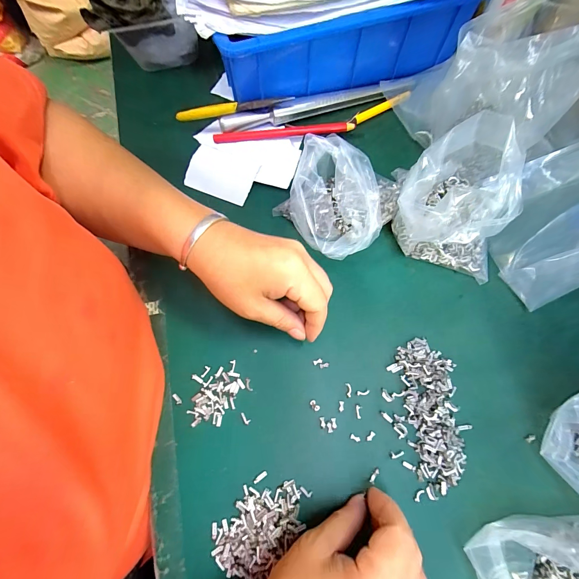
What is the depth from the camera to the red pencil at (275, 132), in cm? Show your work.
Edges: (213, 139), (355, 126)
Physical span across the line of sight ~ 16.1 cm
Span in the image = sqrt((355 - 213)**2 + (139 - 126)**2) = 143 px
Focal length ~ 300 px
Depth = focal length * physical span / span in the image = 300 * 16.1 / 143 = 33.8 cm
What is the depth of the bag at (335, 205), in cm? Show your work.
Edges: (301, 150), (392, 218)
Physical span across the line of sight ~ 10.9 cm
Span in the image = sqrt((392 - 301)**2 + (218 - 150)**2) = 114 px
Depth = focal length * physical span / span in the image = 300 * 10.9 / 114 = 28.7 cm
